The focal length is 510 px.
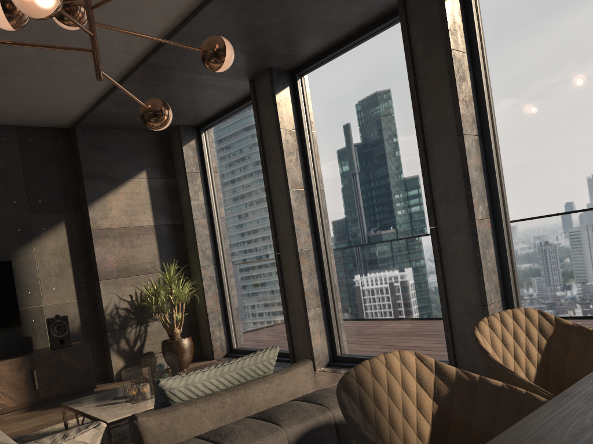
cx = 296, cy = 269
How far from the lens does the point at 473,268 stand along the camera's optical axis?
12.0 feet

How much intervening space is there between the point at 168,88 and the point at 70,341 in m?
2.83

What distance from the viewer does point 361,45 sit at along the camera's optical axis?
4493mm

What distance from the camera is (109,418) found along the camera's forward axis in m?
3.12

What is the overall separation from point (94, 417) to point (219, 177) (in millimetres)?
3842

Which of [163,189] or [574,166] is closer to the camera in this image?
[574,166]

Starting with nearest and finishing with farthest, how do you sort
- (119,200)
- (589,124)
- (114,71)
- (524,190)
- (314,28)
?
1. (589,124)
2. (524,190)
3. (314,28)
4. (114,71)
5. (119,200)

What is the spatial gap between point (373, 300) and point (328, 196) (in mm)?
1119

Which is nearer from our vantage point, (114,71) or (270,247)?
(114,71)

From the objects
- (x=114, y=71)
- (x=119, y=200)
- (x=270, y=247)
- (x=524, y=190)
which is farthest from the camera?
(x=119, y=200)

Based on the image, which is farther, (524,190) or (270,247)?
(270,247)

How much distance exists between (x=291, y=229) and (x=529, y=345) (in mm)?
3523

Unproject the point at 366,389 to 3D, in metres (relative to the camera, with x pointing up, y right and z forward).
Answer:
(-0.29, 0.17, 1.23)

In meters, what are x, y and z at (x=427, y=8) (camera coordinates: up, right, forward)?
(1.87, 0.94, 3.67)

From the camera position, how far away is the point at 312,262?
5122mm

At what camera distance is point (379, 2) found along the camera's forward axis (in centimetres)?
399

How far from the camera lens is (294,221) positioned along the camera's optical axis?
16.4ft

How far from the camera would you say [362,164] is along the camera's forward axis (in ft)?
15.3

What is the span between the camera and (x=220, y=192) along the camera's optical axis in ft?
21.2

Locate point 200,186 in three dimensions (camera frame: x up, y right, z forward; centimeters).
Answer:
(106, -124, 656)

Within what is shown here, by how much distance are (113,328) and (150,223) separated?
1.37 m

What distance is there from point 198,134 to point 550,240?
459 centimetres

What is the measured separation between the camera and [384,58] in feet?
14.2
